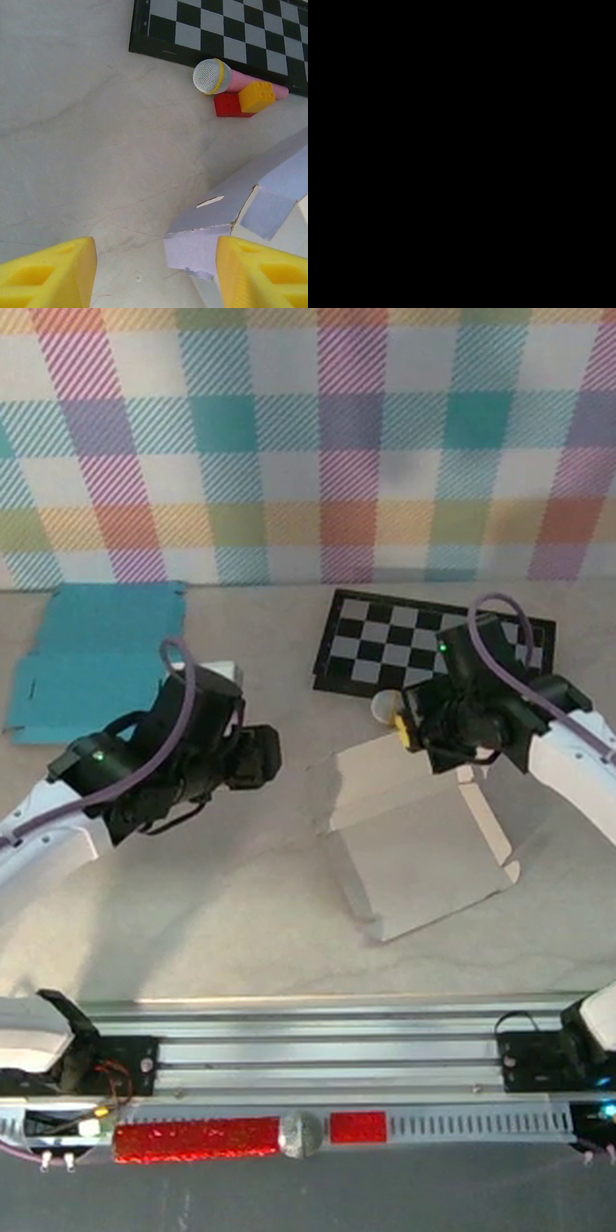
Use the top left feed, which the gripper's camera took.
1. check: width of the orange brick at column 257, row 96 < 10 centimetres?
yes
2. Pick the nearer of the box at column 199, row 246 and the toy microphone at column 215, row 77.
box
